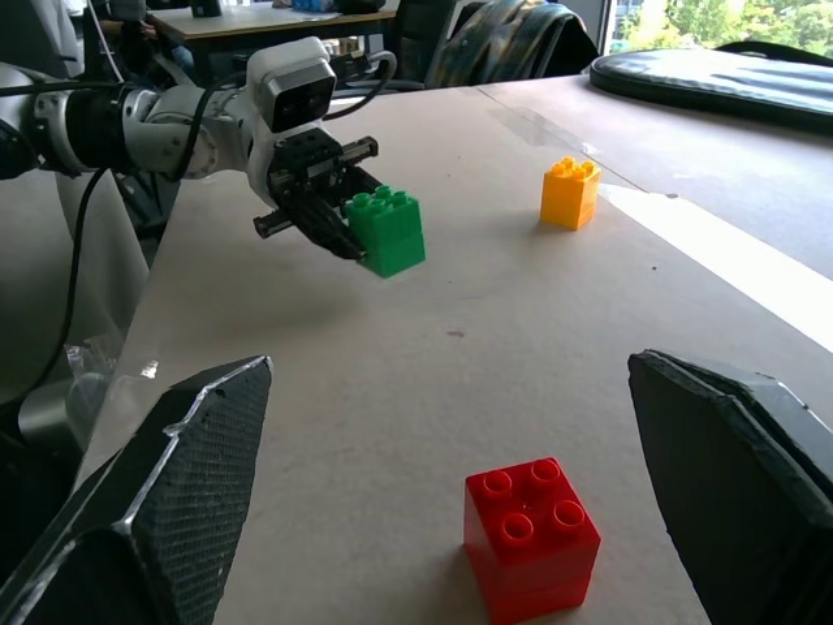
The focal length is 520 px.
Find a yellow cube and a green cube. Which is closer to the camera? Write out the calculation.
Yellow cube: at (570, 182), depth ≈ 35.8 cm
Green cube: at (385, 222), depth ≈ 28.4 cm
Compare the depths: 28.4 < 35.8
Closer: green cube
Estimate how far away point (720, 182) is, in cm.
42.8
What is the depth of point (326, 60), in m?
0.302
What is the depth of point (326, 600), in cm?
17.0
